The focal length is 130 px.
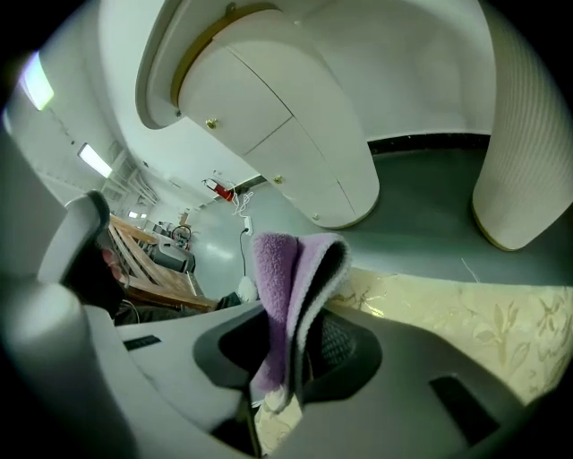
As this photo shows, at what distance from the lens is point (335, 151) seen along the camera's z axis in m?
0.313

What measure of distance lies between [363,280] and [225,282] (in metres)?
1.215

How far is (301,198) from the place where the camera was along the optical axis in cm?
46.4

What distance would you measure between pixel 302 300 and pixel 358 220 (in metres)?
0.563

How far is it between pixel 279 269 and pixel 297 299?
0.071 feet

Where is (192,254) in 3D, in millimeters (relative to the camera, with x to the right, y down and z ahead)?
(-1695, 381, 2102)

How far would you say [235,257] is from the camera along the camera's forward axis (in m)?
1.140

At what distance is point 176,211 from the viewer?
3.468m

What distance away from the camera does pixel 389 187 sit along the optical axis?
0.532 meters

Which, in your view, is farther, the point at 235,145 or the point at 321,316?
the point at 235,145

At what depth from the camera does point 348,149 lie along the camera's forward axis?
1.050 ft

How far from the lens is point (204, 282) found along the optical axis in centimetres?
134.9

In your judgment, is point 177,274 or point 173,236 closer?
point 177,274

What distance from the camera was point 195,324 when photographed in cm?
5.7

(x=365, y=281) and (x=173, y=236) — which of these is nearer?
(x=365, y=281)

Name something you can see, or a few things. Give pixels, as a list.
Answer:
- seat (466,332)

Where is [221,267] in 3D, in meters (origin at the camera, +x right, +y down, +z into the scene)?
(-0.642, 0.340, 1.222)

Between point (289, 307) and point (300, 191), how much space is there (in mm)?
395
